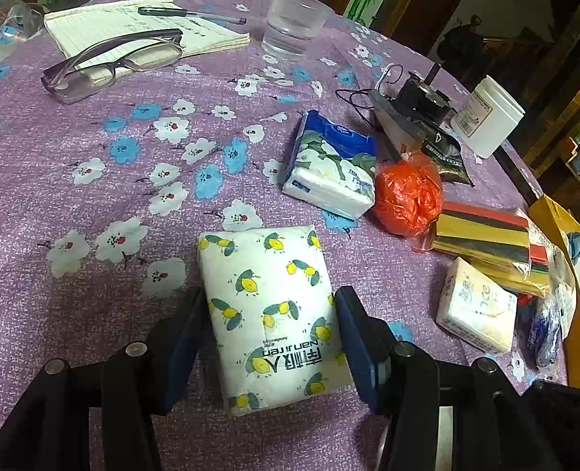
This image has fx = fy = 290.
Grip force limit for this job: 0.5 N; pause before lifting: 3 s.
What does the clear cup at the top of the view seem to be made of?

It seems to be made of clear glass or plastic.

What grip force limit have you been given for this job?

0.5 N

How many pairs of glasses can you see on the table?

There is one pair of glasses on the table.

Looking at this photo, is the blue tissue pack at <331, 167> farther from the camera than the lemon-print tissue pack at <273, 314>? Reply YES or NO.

YES.

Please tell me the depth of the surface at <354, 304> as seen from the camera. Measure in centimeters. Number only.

10.6

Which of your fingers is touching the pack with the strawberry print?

The pack between your fingers is printed with yellow lemons and green leaves, not strawberries.

